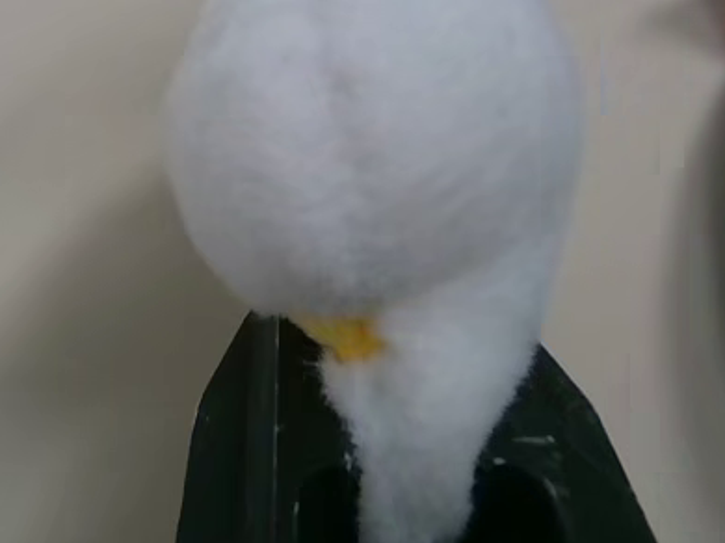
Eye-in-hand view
- Can you estimate how far point (x=238, y=437) is from the charm at (x=374, y=112)? In cm, please.
- 3.0 centimeters
- what depth is the charm at (x=374, y=112) at
In cm, please.
- 5.8 centimeters
- Report the depth value at point (x=315, y=411). In cm, please.
- 6.4 centimeters
